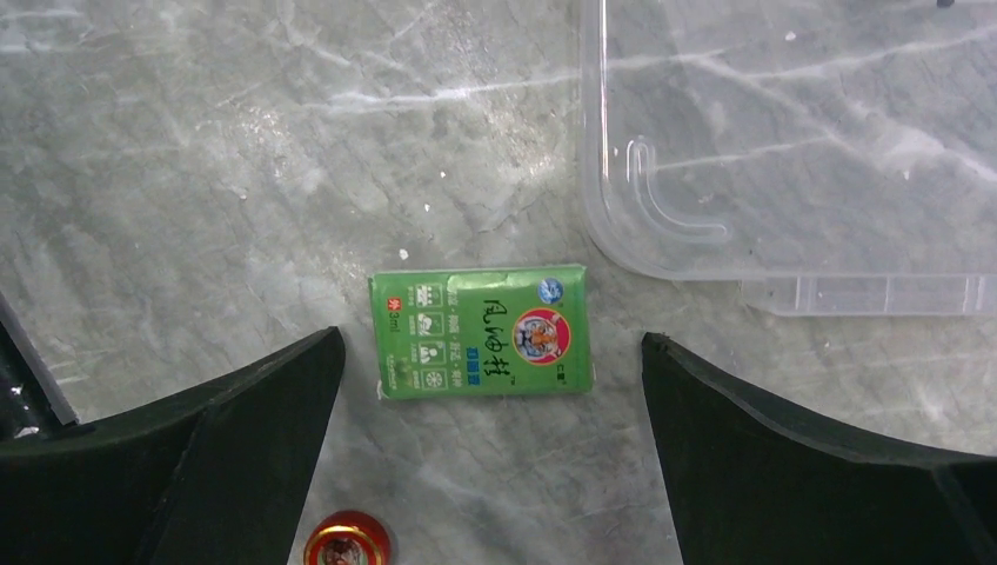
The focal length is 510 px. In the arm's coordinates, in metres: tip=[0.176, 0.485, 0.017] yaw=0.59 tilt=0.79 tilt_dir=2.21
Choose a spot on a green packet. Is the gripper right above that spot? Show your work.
Green packet: pixel (479, 330)
Going straight down, the gripper lands at: (488, 344)
Offset right in the image ≈ -0.001 m
Offset up in the image ≈ 0.006 m
Image right, in the arm's axes = (cos(yaw), sin(yaw)) = (cos(0.59), sin(0.59)) = (0.831, 0.556)
Image up, in the arm's axes = (-sin(yaw), cos(yaw)) = (-0.556, 0.831)
Move = offset right × image right + offset up × image up = -0.001 × (0.831, 0.556) + 0.006 × (-0.556, 0.831) = (-0.004, 0.004) m
Goal = tip + move = (0.176, 0.485) + (-0.004, 0.004) = (0.172, 0.489) m
Length of the move = √((-0.004)² + 0.004²) = 0.006 m
Lined up (within 0.02 m)? 0.006 < 0.02, so yes
